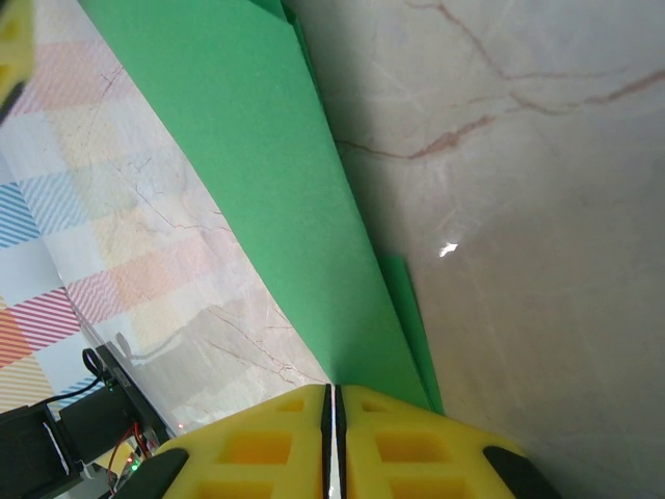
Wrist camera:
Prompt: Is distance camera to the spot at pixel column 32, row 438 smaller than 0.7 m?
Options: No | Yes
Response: Yes

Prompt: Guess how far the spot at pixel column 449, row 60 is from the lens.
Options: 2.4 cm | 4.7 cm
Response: 4.7 cm

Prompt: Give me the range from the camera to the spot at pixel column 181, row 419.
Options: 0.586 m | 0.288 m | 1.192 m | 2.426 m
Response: 0.288 m

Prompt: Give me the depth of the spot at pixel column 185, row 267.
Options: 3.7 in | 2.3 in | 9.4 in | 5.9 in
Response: 5.9 in

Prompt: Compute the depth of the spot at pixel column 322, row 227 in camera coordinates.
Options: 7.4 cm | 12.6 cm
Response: 7.4 cm

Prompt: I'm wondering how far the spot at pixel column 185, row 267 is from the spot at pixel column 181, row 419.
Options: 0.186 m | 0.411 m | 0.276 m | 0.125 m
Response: 0.186 m

